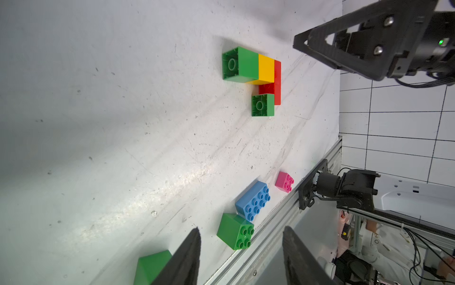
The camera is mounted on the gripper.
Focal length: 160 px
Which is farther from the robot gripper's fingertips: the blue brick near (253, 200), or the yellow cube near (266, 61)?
The yellow cube
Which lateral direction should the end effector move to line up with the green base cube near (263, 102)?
Right
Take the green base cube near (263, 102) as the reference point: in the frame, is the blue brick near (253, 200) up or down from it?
Down
